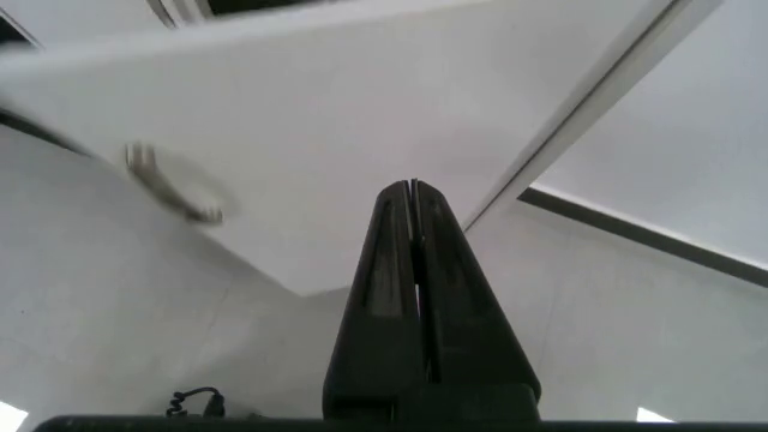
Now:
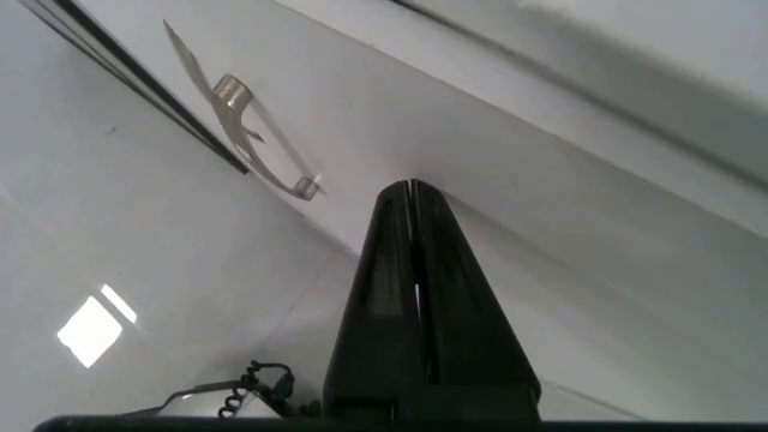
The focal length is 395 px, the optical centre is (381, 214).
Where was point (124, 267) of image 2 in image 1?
[22, 310]
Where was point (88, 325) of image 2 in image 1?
out of view
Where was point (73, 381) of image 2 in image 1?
out of view
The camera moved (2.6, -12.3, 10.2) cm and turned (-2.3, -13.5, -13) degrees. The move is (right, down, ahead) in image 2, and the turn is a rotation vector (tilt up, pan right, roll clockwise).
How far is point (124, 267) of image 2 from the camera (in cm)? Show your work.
Match in image 1: (22, 310)
Lens distortion: small
Without the rotation = (22, 310) rotated by (2.3, 13.5, 13) degrees = (157, 220)
Parallax in y = 220 − 267 = -47 px
Pixels from centre = 220 − 214 = 6 px
Depth = (focal length × move down − pixels from centre × move ahead) ÷ parallax = (395 × (-12.3) − 6 × 10.2) ÷ (-47) = (-4858.5 − 61.2) ÷ (-47) = -4919.7 ÷ (-47) = 104.7 cm
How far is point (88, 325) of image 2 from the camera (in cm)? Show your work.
Match in image 1: out of view, so can't triangulate
Estimated depth ≈ 100.0 cm
